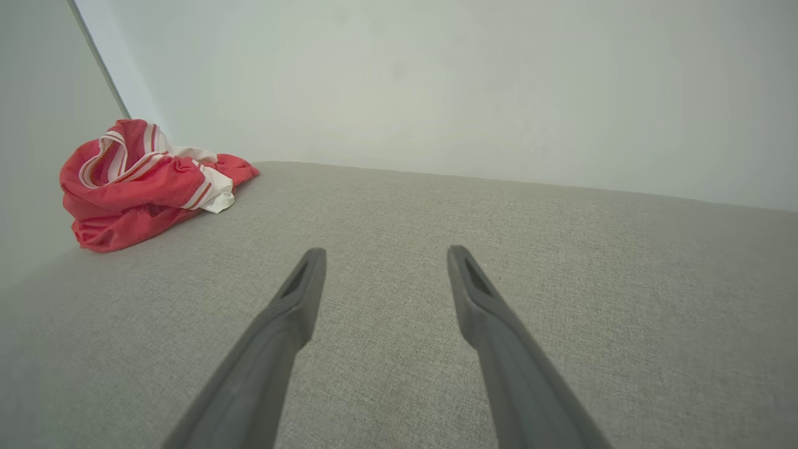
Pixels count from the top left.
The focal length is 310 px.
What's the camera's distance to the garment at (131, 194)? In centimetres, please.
Somewhere near 33.6 centimetres.

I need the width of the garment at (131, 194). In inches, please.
About 7.9 inches.

